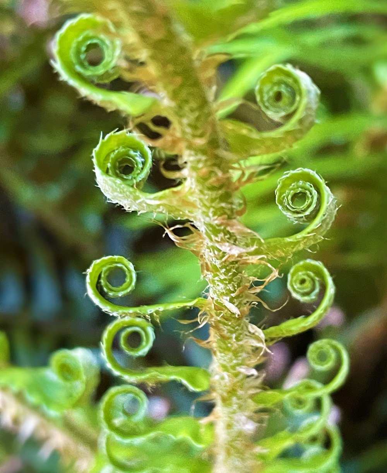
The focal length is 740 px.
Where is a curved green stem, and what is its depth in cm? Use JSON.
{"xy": [305, 293], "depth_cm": 8.2}
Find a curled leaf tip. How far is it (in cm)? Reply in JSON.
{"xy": [142, 350], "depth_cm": 7.9}
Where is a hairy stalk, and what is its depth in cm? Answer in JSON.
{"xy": [209, 228], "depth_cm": 6.9}
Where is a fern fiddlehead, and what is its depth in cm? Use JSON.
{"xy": [96, 68], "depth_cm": 6.7}
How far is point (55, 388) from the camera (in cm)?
11.8
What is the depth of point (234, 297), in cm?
7.2
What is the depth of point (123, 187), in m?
0.066
